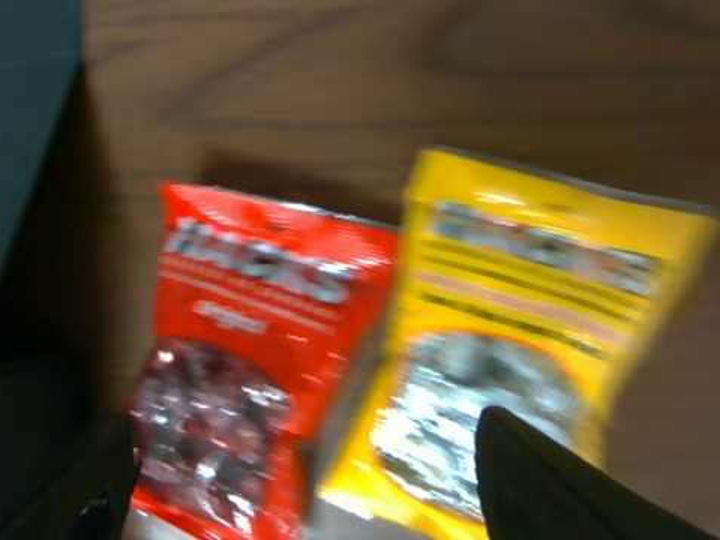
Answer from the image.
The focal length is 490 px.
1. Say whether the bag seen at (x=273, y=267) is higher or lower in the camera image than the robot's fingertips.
higher
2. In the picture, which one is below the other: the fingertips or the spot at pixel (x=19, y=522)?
the spot at pixel (x=19, y=522)
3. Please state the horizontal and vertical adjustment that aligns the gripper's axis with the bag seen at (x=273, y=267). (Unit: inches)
left: 0.5, down: 0.9
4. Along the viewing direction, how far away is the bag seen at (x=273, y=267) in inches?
8.8
